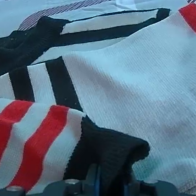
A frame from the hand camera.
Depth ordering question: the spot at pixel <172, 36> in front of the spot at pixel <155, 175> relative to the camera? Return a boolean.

false

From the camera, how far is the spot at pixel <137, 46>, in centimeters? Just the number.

23.6

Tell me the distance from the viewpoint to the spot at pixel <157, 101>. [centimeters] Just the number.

18.1

